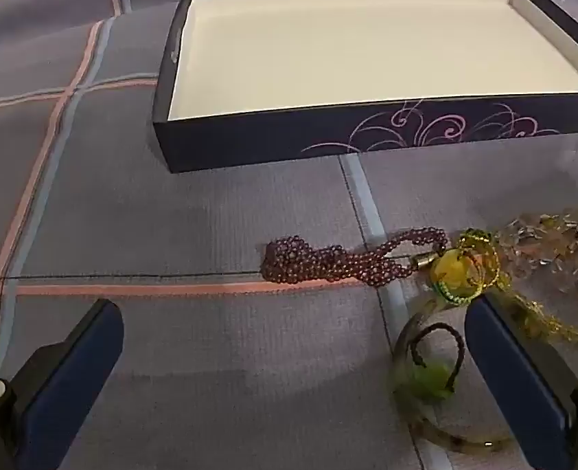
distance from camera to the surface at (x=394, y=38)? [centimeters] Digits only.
27.2
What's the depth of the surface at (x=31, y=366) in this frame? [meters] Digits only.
0.074
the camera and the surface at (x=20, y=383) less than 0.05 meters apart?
No
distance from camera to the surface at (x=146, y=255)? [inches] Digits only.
6.9
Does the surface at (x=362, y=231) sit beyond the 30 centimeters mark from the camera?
No
